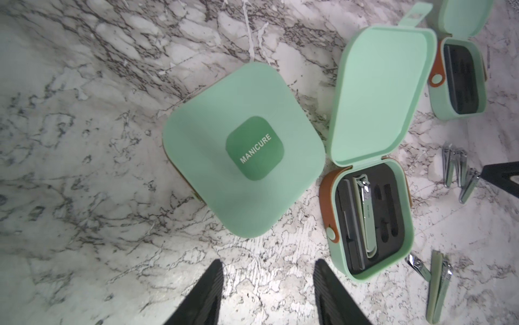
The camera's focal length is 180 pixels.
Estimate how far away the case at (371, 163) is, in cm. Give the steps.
True size ~ 20.8 cm
Endpoints: (358, 280), (388, 26)
Apparent size = sqrt((388 - 358)**2 + (280 - 26)**2) = 256 px
Distance from the camera = focal length * true size / apparent size = 180 * 20.8 / 256 = 14.6 cm
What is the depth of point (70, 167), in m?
0.121
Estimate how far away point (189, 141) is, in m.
0.121
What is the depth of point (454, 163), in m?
0.267
